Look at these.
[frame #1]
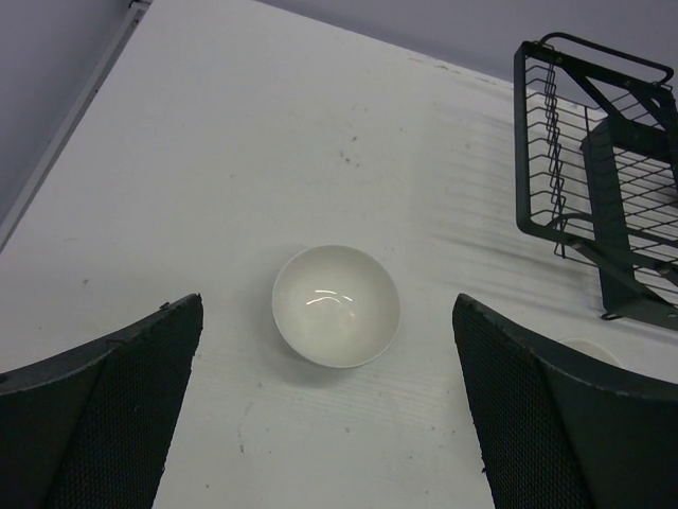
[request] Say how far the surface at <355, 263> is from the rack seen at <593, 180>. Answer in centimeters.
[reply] 35.9 cm or so.
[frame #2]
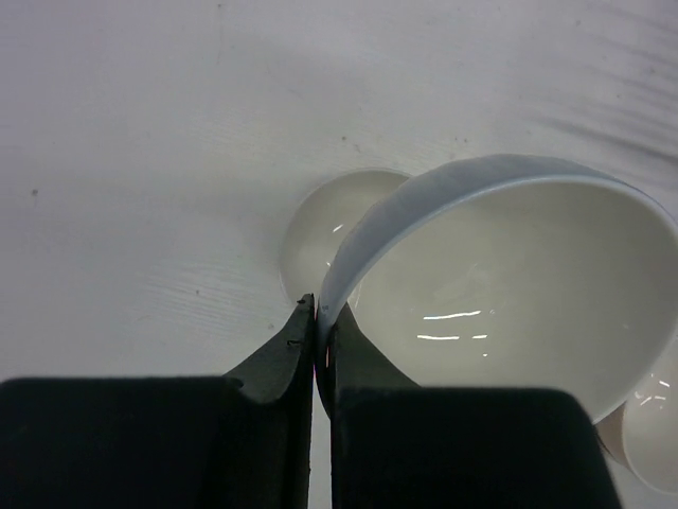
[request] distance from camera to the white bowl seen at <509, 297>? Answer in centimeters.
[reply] 18.8 cm, roughly.
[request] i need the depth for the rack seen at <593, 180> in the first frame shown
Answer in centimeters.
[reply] Somewhere near 54.5 cm.
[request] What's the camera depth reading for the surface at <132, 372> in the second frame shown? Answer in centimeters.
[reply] About 31.6 cm from the camera.
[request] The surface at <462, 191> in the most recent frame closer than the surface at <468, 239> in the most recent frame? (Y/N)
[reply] Y
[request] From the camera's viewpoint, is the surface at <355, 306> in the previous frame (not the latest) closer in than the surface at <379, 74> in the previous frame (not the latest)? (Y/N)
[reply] Y
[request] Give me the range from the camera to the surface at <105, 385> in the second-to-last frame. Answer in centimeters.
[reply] The surface at <105, 385> in the second-to-last frame sits about 8.9 cm away.
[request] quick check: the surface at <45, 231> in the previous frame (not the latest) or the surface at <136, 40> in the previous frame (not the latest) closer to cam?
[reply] The surface at <45, 231> in the previous frame (not the latest) is closer.
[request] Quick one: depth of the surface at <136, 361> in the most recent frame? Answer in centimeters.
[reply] That's 31.5 cm.
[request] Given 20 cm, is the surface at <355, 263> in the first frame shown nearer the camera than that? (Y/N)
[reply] N
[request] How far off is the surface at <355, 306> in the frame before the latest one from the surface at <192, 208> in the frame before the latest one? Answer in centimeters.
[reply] Roughly 20.6 cm in a straight line.
